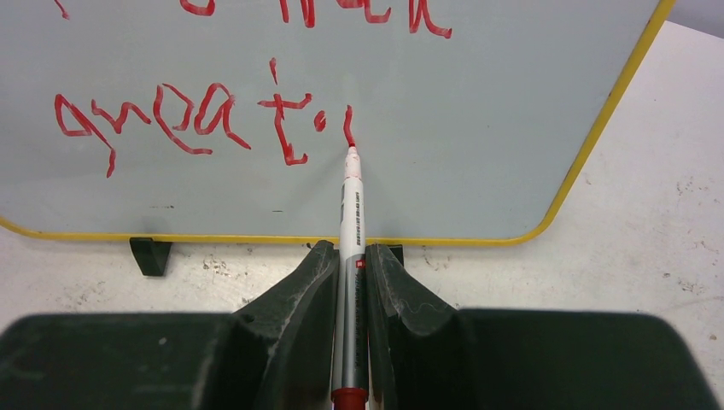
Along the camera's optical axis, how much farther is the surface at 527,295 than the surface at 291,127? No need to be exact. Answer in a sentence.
Taking the surface at 291,127 as the reference, the surface at 527,295 is farther away by 65 millimeters.
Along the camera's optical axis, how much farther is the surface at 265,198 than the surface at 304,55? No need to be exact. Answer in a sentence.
Taking the surface at 304,55 as the reference, the surface at 265,198 is farther away by 57 millimeters.
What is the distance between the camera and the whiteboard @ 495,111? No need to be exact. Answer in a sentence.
Along the camera's viewing axis, the whiteboard @ 495,111 is 184 millimeters out.
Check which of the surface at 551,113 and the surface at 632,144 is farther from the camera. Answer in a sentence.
Between the surface at 551,113 and the surface at 632,144, the greater distance from the camera belongs to the surface at 632,144.
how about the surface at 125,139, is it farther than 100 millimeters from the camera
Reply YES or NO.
YES
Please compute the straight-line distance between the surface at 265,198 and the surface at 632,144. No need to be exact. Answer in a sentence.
The surface at 632,144 lies at a distance from the surface at 265,198 of about 322 millimeters.
